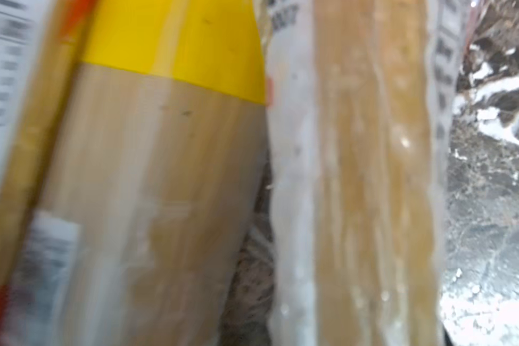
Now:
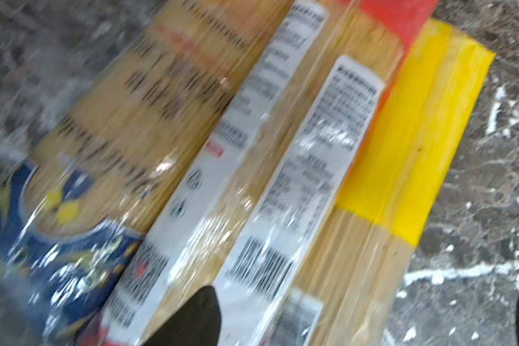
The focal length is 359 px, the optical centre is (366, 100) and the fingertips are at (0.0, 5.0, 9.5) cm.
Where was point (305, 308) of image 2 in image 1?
[53, 239]
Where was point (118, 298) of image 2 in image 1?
out of view
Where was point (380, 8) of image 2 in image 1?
out of view
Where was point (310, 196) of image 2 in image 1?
out of view
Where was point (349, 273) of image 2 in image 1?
[112, 167]
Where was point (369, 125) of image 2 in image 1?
out of view
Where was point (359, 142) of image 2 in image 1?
out of view
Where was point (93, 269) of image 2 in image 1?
out of view
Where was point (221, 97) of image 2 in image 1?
out of view
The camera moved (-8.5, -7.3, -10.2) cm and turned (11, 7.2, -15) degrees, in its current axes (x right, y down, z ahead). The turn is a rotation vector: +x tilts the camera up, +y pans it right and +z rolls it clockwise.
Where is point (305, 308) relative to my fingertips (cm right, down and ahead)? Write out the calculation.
Match in image 1: (53, 239)
Lens distortion: small
Corrected for the turn = (53, 239) rotated by (-11, -7.2, 15) degrees = (-112, 235)
Disparity in x = -112 - 305 = -417 px
Pixels from centre = -112 - 366 = -478 px
Depth = (focal length * move right - pixels from centre * move ahead) / disparity = (359 * (-8.5) - (-478) * (-10.2)) / (-417) = (-3051.5 - 4875.6) / (-417) = -7927.1 / (-417) = 19.0 cm
Right of the camera: about -3.2 cm
Down from the camera: about 10.3 cm
Offset = (right, down, depth) - fingertips = (-3.2, 10.3, 19.0) - (0.0, 5.0, 9.5) = (-3.2, 5.3, 9.5) cm
Between the fingers? no
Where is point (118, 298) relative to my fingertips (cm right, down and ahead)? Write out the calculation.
Match in image 1: out of view, so can't triangulate
Depth: about 17.6 cm
Right of the camera: about -12.2 cm
Down from the camera: about 9.1 cm
Offset = (right, down, depth) - fingertips = (-12.2, 9.1, 17.6) - (0.0, 5.0, 9.5) = (-12.2, 4.1, 8.1) cm
Between the fingers? no
